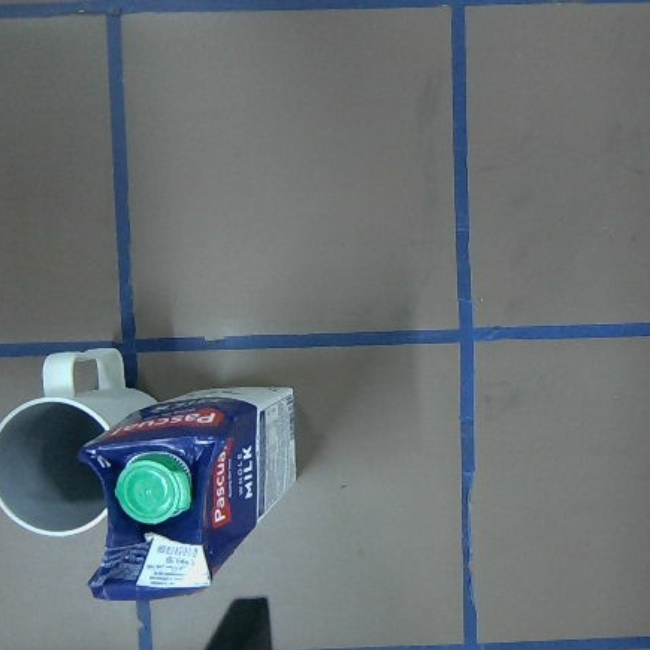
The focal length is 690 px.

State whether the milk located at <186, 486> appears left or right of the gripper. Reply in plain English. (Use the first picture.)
To bring the tool in line with the milk located at <186, 486>, nudge it left.
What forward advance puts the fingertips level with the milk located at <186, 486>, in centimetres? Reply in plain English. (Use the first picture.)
Ignoring sideways offset, the milk located at <186, 486> is ahead of the fingertips along the gripper's pointing direction by 15.4cm.
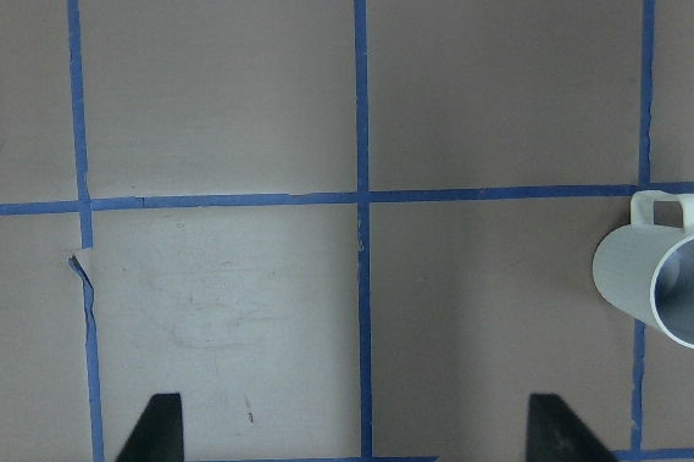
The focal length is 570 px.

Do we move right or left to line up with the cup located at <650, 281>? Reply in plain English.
Relative to my fingers, the cup located at <650, 281> is on my right.
